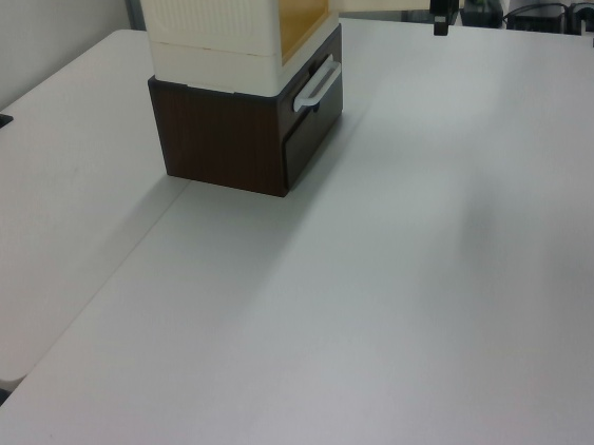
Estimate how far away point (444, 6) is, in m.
0.96
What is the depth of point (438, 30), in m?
1.01
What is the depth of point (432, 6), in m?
0.97
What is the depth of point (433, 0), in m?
0.97
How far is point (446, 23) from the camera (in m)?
1.00
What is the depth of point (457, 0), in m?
1.07
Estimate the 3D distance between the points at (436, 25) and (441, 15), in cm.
2.0
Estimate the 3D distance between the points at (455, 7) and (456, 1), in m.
0.01
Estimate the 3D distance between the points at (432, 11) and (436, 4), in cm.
2.2
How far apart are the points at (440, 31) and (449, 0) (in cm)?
4.9
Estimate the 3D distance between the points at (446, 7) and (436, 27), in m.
0.05
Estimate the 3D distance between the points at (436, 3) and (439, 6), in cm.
2.0
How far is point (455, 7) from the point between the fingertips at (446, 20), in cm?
4.4
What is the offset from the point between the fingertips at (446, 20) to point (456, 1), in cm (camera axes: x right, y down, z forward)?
2.0, -3.7, 1.9
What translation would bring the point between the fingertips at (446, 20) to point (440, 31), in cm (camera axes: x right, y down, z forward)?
-2.1, 2.8, -4.5
